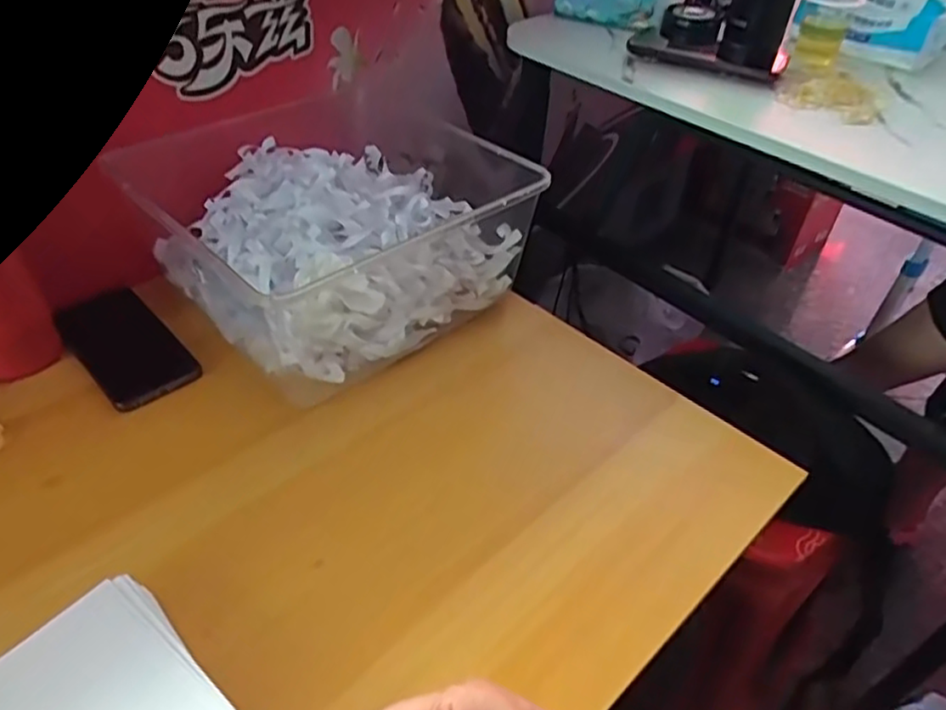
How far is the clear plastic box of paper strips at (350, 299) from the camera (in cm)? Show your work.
Edges: (225, 340), (547, 169)
Physical span ≈ 34.6 cm
Apparent span = √((547 - 225)² + (340 - 169)²) = 365 px
Focal length ≈ 670 px
Depth = focal length × physical span / apparent span = 670 × 34.6 / 365 = 63.5 cm
